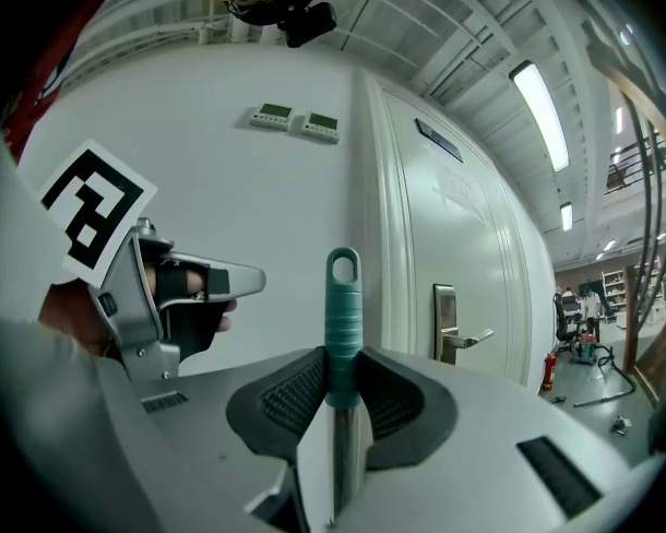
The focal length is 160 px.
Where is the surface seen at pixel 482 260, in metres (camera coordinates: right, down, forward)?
(0.502, -0.018, 0.436)

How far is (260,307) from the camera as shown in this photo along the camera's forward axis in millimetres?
214

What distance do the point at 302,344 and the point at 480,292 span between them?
1.744 feet

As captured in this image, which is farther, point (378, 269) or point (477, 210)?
point (477, 210)

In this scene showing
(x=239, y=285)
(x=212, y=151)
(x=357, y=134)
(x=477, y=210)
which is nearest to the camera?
(x=239, y=285)

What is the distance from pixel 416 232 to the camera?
13.46 inches

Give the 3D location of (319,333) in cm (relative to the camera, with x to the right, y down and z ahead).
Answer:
(-2.0, 9.8, 23.2)

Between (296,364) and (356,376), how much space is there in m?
0.042

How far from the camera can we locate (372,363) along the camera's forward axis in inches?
3.30

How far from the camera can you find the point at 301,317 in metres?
0.229

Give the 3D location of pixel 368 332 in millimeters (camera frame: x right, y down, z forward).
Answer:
(56, 107, 252)

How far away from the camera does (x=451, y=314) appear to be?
0.314m

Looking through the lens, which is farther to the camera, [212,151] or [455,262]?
[455,262]

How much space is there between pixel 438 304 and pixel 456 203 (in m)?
0.371

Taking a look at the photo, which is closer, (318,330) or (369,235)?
(318,330)

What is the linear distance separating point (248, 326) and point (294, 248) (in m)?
0.128

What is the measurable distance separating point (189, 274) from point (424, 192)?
0.500m

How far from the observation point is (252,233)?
0.232m

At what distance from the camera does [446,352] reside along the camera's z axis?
283mm

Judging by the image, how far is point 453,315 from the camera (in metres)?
0.315

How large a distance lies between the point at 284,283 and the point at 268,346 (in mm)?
91

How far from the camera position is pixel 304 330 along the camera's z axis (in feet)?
0.741

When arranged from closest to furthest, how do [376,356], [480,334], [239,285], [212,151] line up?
1. [376,356]
2. [239,285]
3. [212,151]
4. [480,334]
